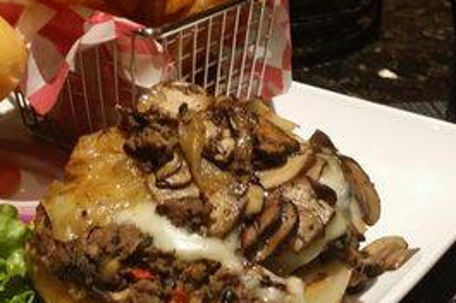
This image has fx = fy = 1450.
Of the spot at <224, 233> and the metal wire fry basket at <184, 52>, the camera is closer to the spot at <224, 233>.
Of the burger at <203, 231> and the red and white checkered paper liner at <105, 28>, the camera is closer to the burger.
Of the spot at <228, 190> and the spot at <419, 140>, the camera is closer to the spot at <228, 190>.
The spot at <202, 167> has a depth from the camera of 509 millimetres.
